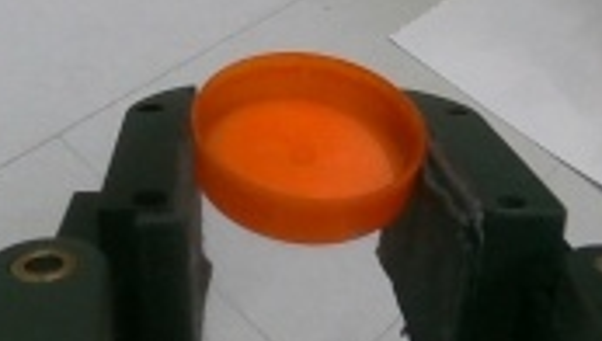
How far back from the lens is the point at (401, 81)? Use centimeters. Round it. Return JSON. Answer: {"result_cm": 22}
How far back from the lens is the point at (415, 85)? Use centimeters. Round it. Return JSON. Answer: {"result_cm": 22}
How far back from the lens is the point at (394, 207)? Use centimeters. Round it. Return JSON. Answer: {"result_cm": 10}
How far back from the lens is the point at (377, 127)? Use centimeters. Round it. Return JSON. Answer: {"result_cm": 11}
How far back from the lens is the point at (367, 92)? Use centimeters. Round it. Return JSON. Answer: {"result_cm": 11}
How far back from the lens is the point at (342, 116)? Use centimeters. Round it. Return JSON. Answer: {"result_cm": 11}
